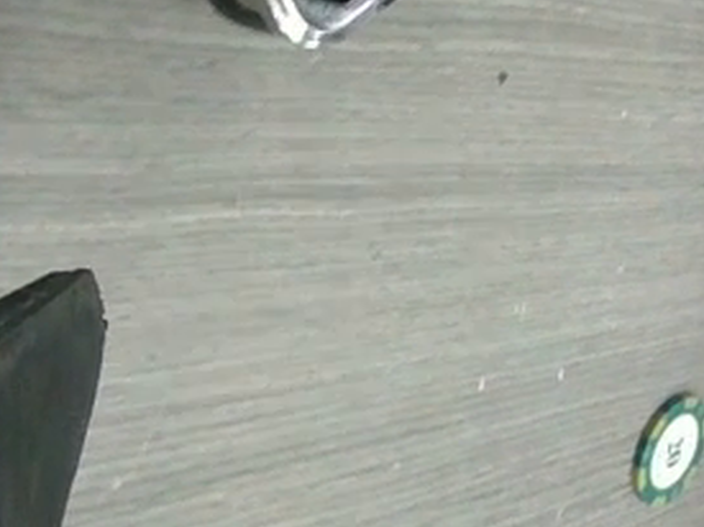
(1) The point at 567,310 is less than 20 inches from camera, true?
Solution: yes
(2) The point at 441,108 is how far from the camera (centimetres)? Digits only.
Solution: 26.1
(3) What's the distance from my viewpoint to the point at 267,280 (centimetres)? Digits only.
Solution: 24.4
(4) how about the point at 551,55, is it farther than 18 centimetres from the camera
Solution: yes
